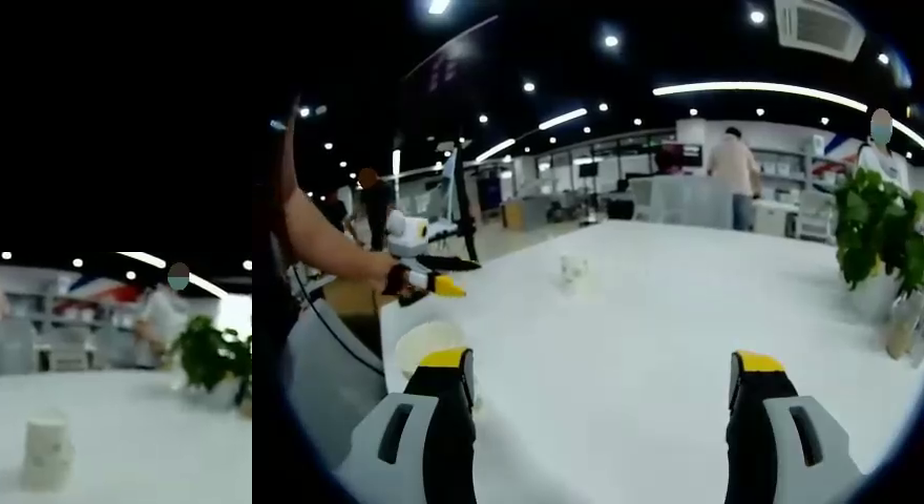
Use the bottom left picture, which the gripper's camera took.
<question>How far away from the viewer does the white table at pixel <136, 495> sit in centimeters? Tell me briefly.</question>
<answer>About 27.4 centimeters from the camera.</answer>
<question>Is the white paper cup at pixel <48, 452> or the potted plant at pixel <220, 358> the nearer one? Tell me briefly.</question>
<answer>The white paper cup, it seems.</answer>
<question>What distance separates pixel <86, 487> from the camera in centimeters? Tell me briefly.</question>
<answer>Maybe 27.7 centimeters.</answer>
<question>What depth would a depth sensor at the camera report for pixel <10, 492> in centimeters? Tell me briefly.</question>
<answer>It's roughly 24.1 centimeters from the lens.</answer>
